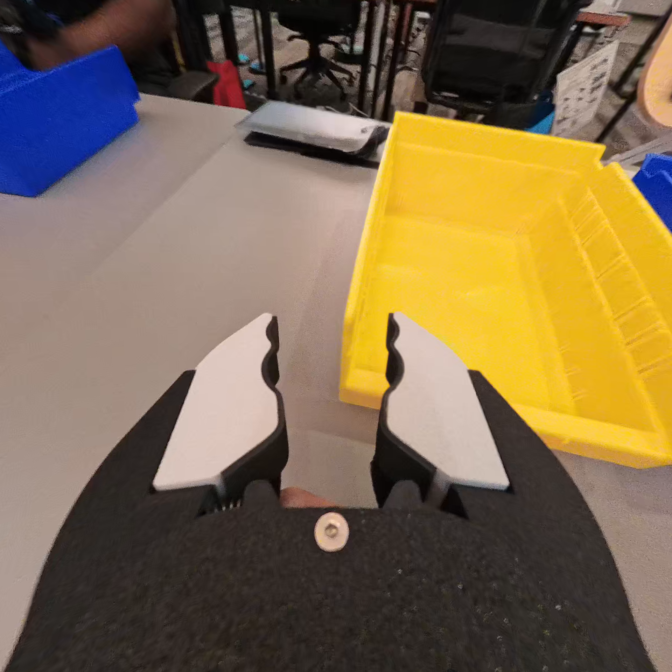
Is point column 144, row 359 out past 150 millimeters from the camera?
yes

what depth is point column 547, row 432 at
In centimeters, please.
17 centimeters

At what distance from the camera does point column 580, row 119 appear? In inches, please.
71 inches

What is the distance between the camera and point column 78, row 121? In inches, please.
16 inches

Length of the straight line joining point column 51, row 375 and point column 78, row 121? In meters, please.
0.42 meters

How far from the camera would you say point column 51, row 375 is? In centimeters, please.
22 centimeters

